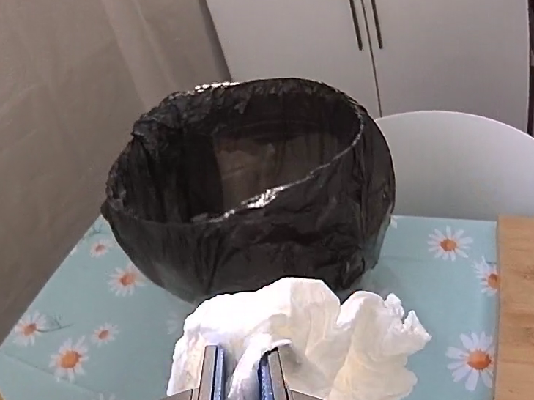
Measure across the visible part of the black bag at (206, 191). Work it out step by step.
True span ≈ 25.1 cm
Edge pixels: (105, 198), (394, 179)
Span in pixels = sqrt((394 - 105)^2 + (198 - 179)^2) = 290 px
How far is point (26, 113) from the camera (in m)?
0.81
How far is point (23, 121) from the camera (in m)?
0.80
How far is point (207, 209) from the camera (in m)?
0.54
